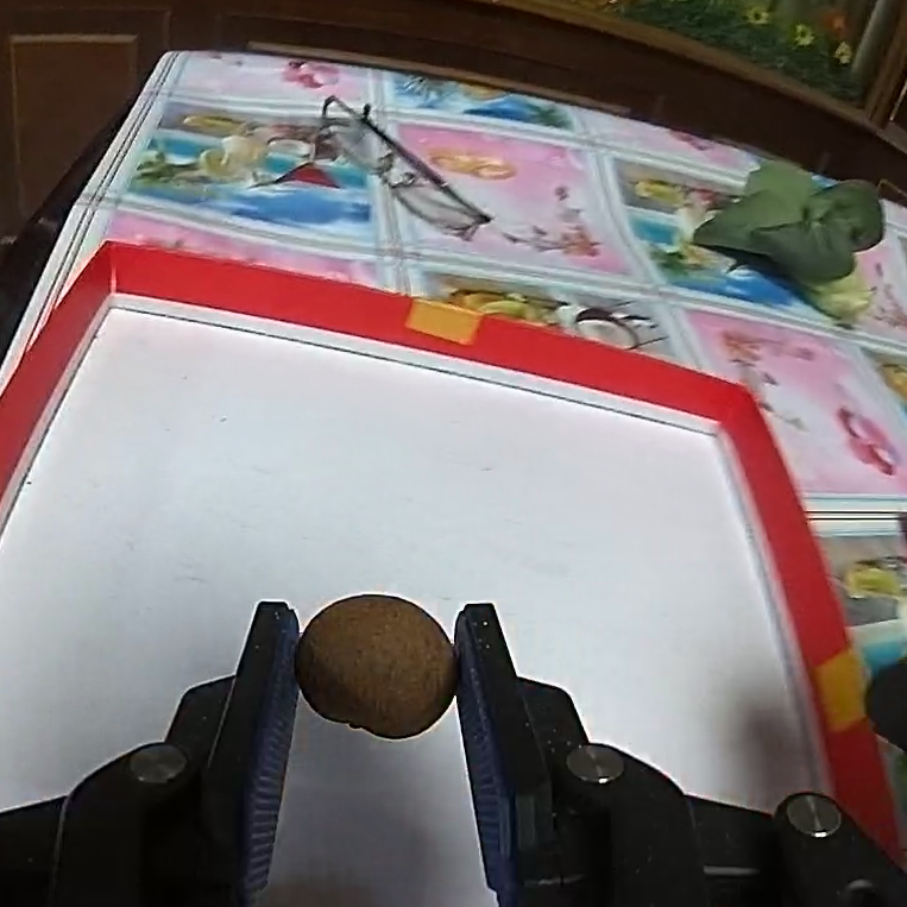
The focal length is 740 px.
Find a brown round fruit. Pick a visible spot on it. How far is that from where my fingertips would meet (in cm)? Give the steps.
Where the fingertips would meet: pixel (373, 626), depth ≈ 13.1 cm
Brown round fruit: pixel (373, 657), depth ≈ 10.7 cm
Forward = object depth - fingertip depth = 10.7 - 13.1 = -2.4 cm
Right of the fingertips ≈ 0.0 cm
Down from the fingertips ≈ -0.1 cm
Distance = √(forward² + right² + down²) = √((-2.4)² + 0.0² + (-0.1)²) = 2.4 cm
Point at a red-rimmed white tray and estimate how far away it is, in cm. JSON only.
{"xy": [208, 438], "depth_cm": 21.5}
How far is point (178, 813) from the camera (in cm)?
7.5
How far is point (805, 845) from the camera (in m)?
0.06
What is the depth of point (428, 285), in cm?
31.3
